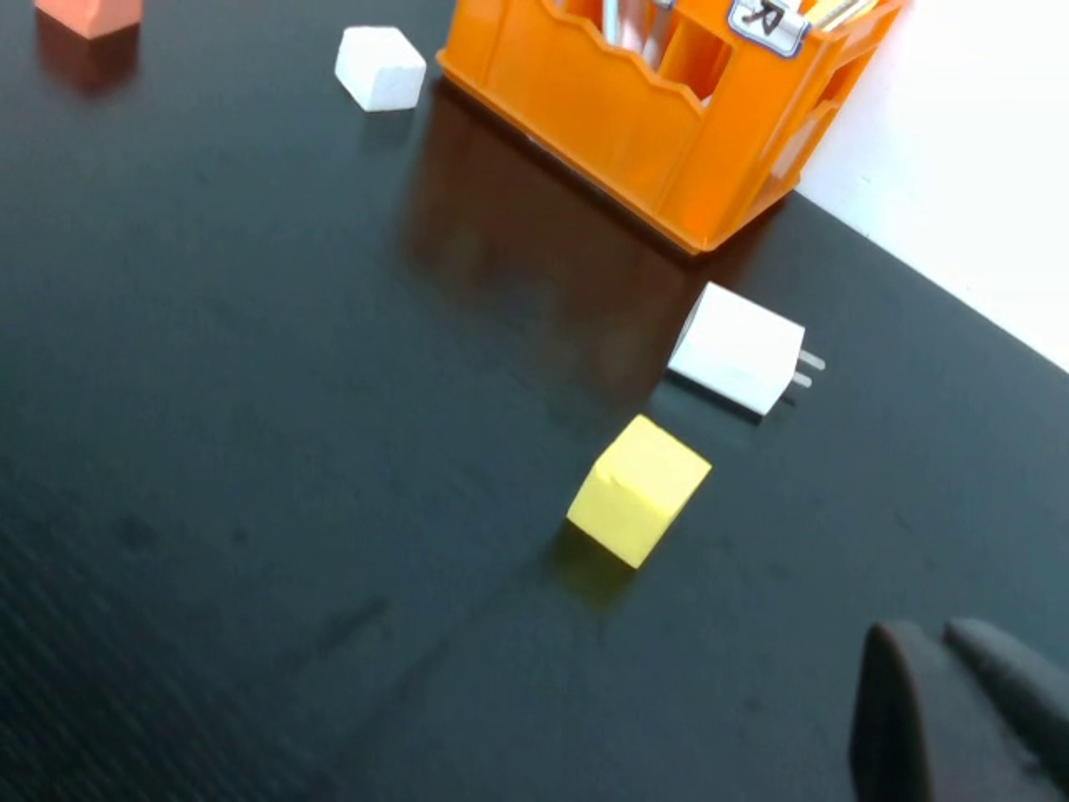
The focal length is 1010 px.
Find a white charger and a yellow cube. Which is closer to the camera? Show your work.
White charger: at (737, 350), depth ≈ 47.5 cm
Yellow cube: at (640, 483), depth ≈ 37.8 cm
Compare the depths: 37.8 < 47.5
Closer: yellow cube
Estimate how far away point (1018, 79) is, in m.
0.562
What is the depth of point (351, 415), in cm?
40.0
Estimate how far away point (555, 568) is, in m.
0.384
